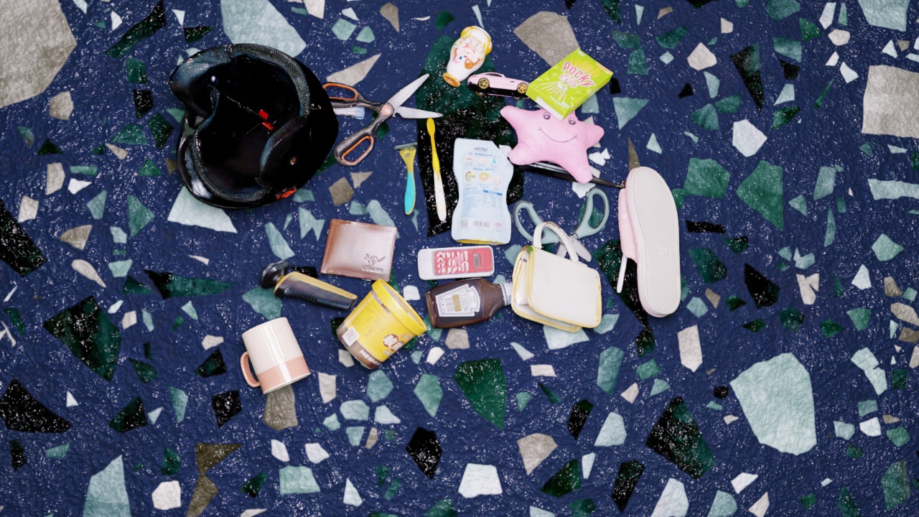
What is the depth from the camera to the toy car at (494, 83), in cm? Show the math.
Opposite edges: (466, 81), (527, 87)
Physical size parallel to the image plane ~ 11.2 cm
Apparent size = sqrt((527 - 466)**2 + (87 - 81)**2) = 61 px
Focal length ~ 660 px
Depth = focal length * physical size / apparent size = 660 * 11.2 / 61 = 121.2 cm
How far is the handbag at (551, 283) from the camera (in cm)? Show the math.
Opposite edges: (554, 223), (554, 328)
Physical size parallel to the image plane ~ 18.3 cm
Apparent size = 328 - 223 = 105 px
Depth = focal length * physical size / apparent size = 660 * 18.3 / 105 = 115.0 cm
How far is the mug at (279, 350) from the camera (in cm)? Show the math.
Opposite edges: (256, 325), (282, 387)
Physical size parallel to the image plane ~ 11.3 cm
Apparent size = sqrt((282 - 256)**2 + (387 - 325)**2) = 67 px
Depth = focal length * physical size / apparent size = 660 * 11.3 / 67 = 111.3 cm
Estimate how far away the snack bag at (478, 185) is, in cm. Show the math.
Opposite edges: (484, 140), (481, 244)
Physical size parallel to the image plane ~ 18.8 cm
Apparent size = sqrt((484 - 481)**2 + (244 - 140)**2) = 104 px
Depth = focal length * physical size / apparent size = 660 * 18.8 / 104 = 119.3 cm
